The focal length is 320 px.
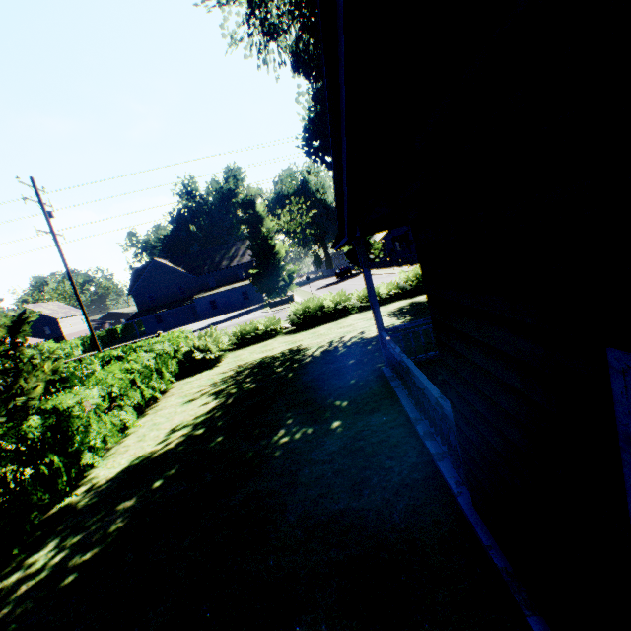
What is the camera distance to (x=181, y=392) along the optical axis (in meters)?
12.0

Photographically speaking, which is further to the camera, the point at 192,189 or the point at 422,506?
the point at 192,189

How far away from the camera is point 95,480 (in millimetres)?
7039

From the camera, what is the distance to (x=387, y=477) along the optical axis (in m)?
4.64

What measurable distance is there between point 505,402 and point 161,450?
26.0 ft

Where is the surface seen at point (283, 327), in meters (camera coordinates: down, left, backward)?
(0.77, 2.01, -19.77)

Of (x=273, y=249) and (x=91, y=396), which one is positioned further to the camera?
(x=273, y=249)

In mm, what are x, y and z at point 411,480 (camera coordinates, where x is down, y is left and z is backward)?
(2331, -1357, -4453)

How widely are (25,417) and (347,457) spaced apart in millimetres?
7018

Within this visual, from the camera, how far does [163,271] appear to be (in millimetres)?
51406

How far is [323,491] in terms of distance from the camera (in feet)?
15.5

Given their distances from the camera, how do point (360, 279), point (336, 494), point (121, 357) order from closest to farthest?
point (336, 494)
point (121, 357)
point (360, 279)

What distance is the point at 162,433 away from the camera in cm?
865

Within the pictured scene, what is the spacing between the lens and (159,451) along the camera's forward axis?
7.62 meters

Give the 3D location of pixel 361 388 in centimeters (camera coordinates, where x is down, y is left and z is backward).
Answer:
(185, -115, -793)

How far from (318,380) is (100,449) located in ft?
18.7

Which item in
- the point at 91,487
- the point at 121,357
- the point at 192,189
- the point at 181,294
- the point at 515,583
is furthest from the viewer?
the point at 192,189

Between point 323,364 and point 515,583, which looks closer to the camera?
point 515,583

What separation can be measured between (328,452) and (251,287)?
147 ft

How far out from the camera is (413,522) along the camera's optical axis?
12.5ft

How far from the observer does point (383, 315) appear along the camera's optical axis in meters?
15.6

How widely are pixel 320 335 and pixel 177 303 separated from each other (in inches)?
1617

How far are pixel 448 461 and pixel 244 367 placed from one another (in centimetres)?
1013
